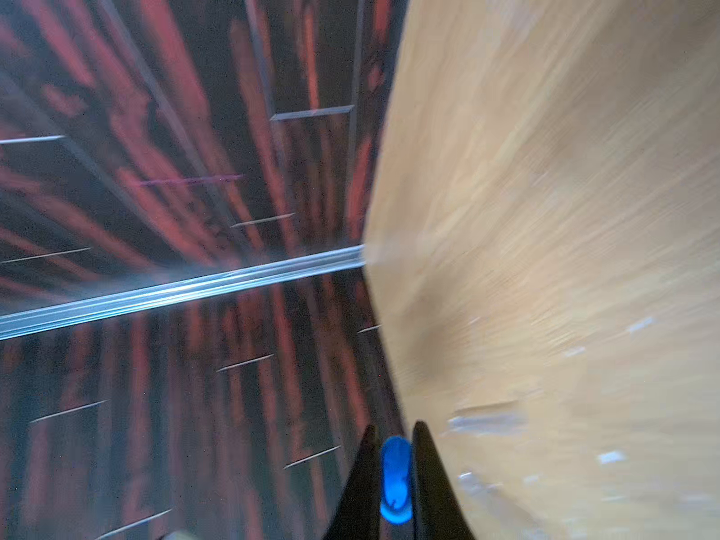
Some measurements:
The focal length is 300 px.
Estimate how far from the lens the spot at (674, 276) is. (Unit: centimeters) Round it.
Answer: 11 cm
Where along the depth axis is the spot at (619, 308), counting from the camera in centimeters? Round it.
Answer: 14 cm
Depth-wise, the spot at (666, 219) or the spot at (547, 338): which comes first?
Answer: the spot at (666, 219)
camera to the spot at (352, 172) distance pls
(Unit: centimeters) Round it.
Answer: 55 cm
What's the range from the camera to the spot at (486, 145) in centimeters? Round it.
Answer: 21 cm
